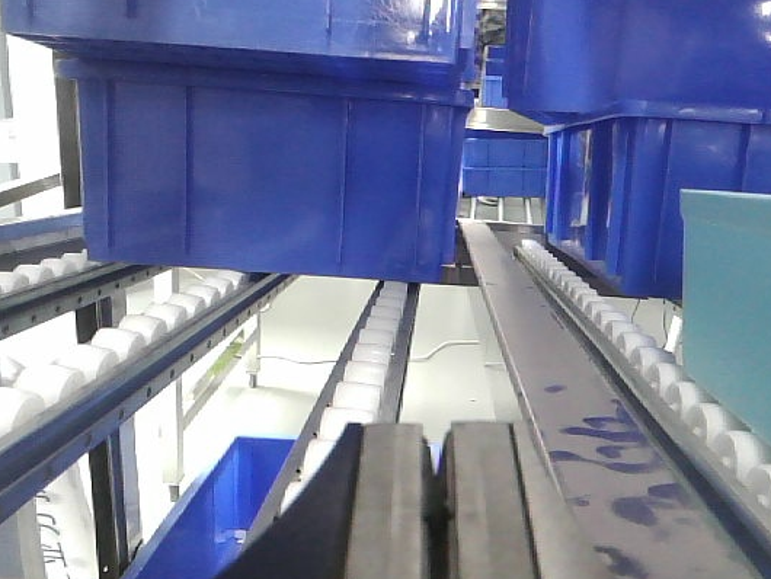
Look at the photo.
Depth of the dark blue bin at (230, 170) from the viewer, in inches? Round it. -> 25 inches
Roughly how long would you say the dark blue bin at (230, 170) is, in inches? Round it. -> 13 inches
